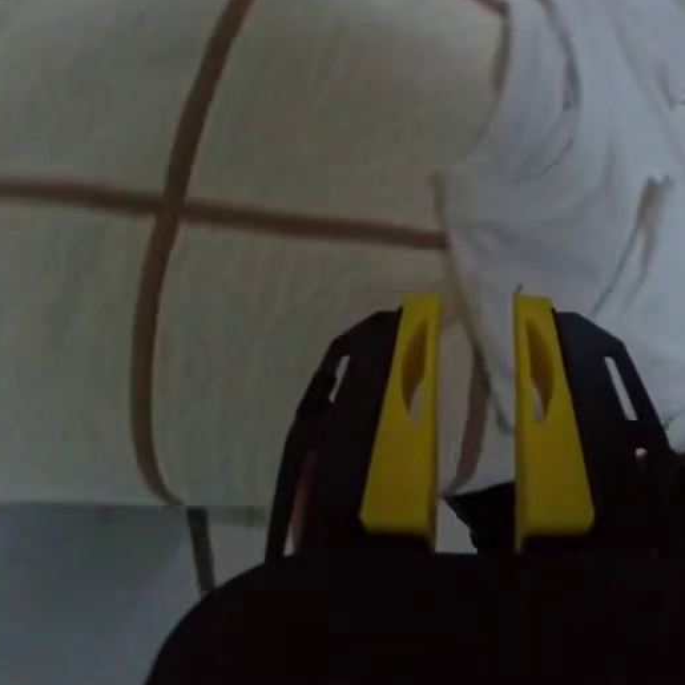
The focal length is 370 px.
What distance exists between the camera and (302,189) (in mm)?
192

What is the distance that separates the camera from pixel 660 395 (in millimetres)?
208

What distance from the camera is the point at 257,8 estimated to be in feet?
0.57

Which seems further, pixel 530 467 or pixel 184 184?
pixel 184 184

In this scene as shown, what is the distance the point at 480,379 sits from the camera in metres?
0.21

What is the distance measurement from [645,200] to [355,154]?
215 mm

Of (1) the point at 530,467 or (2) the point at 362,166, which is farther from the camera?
(2) the point at 362,166

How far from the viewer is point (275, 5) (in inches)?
6.82

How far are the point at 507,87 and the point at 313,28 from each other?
130mm

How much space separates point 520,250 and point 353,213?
102 mm

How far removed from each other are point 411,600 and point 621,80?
1.160 ft

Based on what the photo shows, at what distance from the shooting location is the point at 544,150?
0.20 metres

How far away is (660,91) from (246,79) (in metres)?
0.34

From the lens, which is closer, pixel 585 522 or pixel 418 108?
pixel 585 522

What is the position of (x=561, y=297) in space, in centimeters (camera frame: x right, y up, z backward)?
(13.4, 2.7, -20.2)

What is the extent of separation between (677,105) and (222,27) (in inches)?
14.73

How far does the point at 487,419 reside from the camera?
0.694 ft

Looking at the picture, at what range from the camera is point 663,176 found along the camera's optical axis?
0.20 meters

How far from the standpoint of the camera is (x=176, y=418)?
202 millimetres

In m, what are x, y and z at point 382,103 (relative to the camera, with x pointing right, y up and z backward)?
(0.015, 0.136, -0.188)

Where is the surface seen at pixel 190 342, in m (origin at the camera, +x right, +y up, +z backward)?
(-0.081, -0.001, -0.197)
